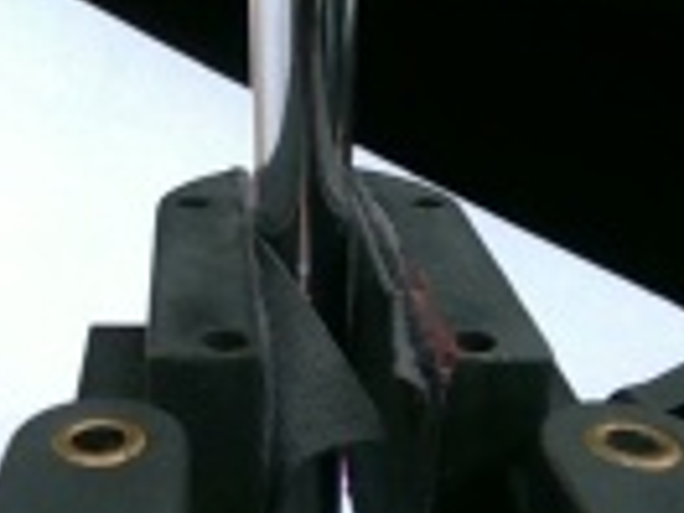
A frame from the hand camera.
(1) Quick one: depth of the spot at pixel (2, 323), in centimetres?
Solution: Estimated at 30.9 centimetres.
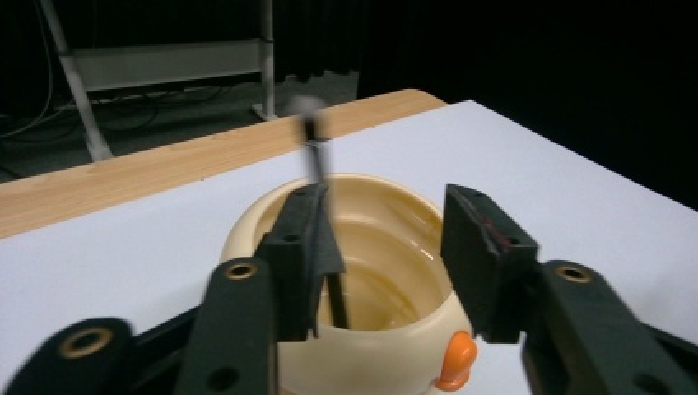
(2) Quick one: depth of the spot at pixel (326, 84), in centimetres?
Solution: Estimated at 230.6 centimetres.
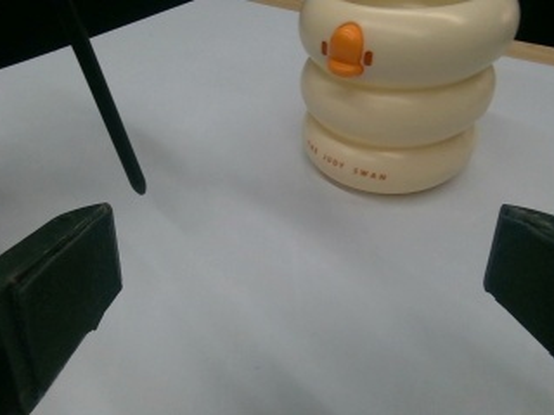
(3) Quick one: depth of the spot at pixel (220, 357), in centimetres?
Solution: Estimated at 15.7 centimetres.
